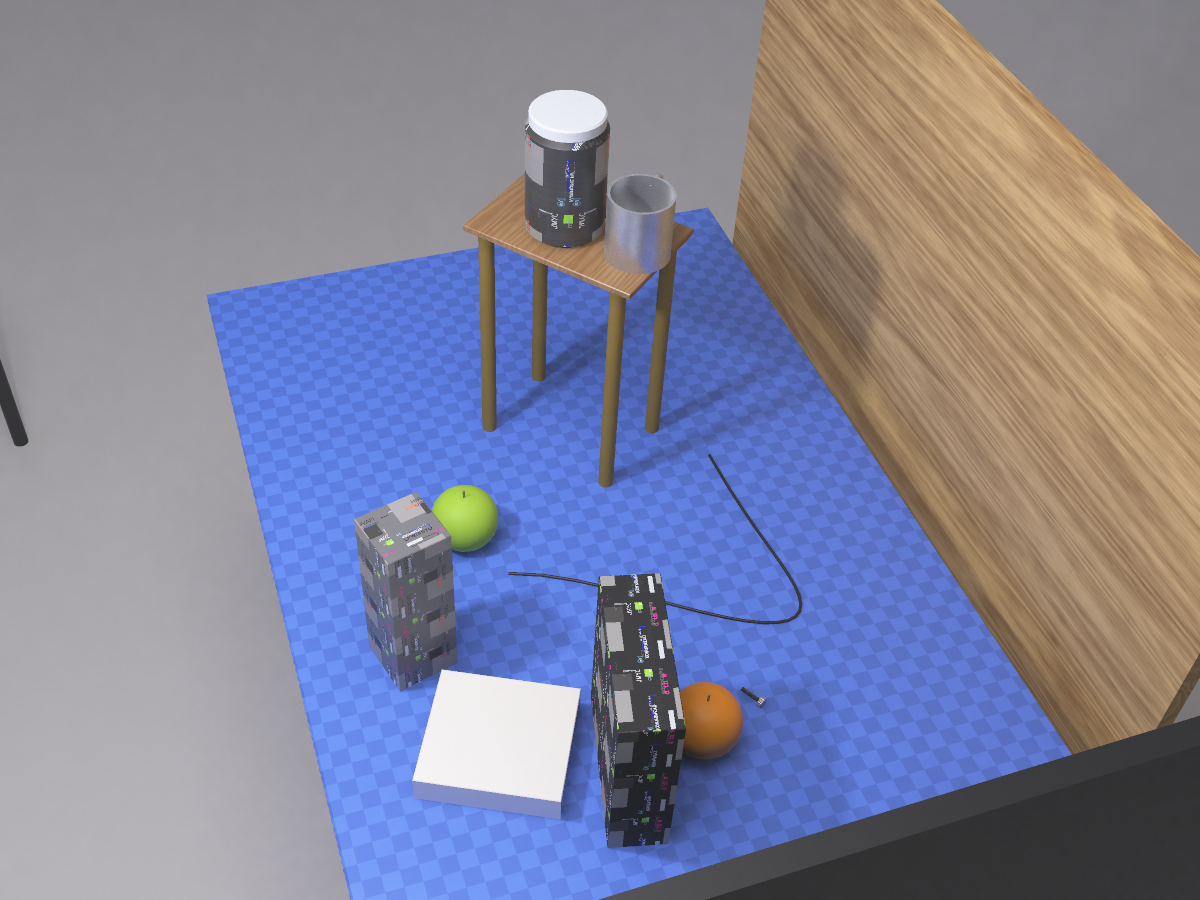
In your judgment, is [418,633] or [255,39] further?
[255,39]

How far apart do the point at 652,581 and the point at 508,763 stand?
0.773 ft

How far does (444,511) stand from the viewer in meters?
1.580

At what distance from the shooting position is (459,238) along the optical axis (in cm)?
330.3

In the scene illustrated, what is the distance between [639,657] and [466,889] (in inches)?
11.14

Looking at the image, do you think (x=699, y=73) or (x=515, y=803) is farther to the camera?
(x=699, y=73)

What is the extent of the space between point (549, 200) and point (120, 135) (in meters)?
2.423

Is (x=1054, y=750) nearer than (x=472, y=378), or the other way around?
(x=1054, y=750)

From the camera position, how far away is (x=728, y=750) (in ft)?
4.646

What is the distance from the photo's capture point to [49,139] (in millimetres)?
3515

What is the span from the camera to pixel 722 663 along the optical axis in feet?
5.011

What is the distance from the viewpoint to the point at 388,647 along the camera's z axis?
4.768 feet

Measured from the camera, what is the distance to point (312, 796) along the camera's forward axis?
2.255m

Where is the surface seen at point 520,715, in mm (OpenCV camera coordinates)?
(-81, 270, 1429)

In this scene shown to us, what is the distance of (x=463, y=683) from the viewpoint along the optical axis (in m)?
1.453

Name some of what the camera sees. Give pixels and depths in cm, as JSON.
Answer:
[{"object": "mug", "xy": [638, 231], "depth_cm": 145.9}]

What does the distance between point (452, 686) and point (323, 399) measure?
501 millimetres

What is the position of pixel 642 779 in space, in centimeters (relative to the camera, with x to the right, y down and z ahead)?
(3.9, 30.0, 128.2)
